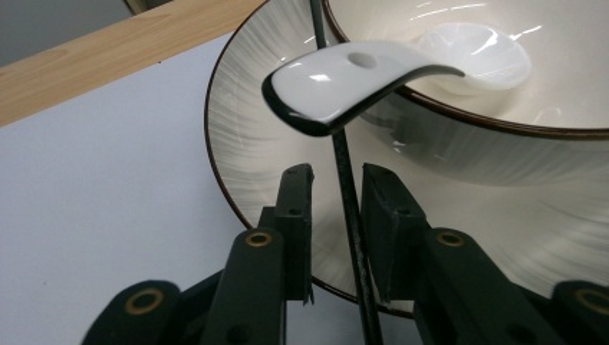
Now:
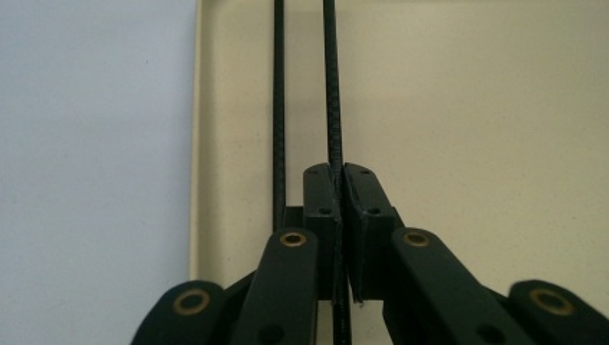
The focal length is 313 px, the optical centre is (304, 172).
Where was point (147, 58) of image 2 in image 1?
out of view
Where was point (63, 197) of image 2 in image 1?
out of view
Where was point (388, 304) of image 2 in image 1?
on the gripper
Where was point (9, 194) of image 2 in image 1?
out of view
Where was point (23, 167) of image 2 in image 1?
out of view
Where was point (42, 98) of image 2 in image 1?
out of view
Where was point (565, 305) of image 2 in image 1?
on the gripper
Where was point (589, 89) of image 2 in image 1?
out of view
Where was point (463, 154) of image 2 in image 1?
out of view
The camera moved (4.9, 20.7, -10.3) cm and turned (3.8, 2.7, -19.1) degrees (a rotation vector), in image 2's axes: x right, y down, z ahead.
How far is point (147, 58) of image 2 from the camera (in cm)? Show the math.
Same point in image 1: out of view, so can't triangulate
Depth by eye ≈ 16.3 cm
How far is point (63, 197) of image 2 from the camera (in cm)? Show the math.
Same point in image 1: out of view, so can't triangulate
Depth by eye ≈ 11.9 cm
